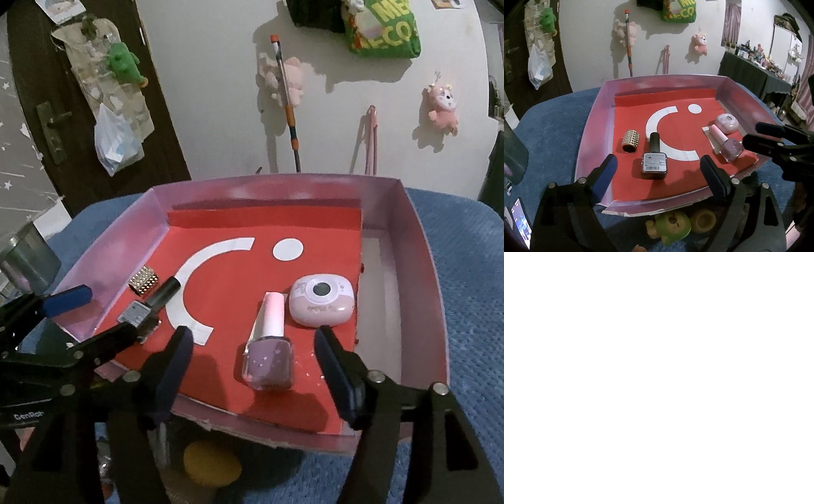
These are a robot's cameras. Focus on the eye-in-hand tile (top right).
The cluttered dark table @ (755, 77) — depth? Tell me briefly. Depth: 82.4 centimeters.
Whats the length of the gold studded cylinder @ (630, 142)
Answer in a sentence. That's around 3.8 centimeters.
